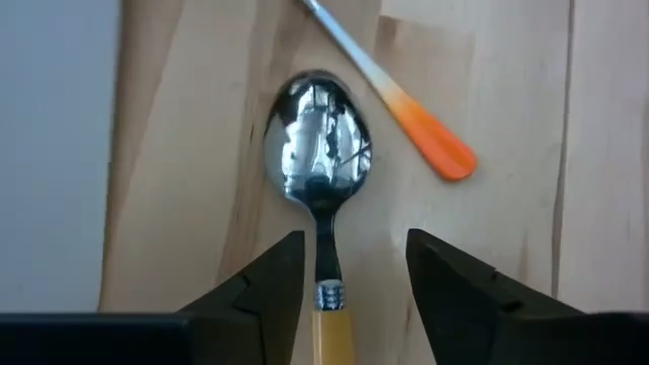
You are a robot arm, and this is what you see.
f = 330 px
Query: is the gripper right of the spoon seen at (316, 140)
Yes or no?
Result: Yes
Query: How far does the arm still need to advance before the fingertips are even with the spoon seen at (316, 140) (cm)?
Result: 1.5 cm
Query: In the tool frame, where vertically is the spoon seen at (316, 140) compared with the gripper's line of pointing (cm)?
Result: Up by 3.1 cm
